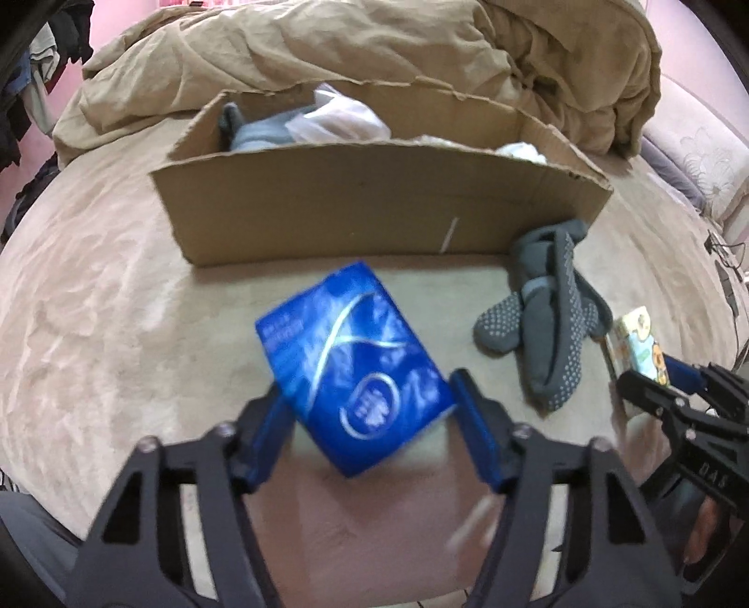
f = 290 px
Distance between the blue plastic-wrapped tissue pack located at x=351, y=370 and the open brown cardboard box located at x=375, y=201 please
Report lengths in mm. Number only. 71
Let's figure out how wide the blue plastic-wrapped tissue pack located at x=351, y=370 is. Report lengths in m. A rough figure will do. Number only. 0.05
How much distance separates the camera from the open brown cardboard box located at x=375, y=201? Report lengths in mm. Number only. 120
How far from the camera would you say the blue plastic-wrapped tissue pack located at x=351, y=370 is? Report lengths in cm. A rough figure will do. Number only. 10
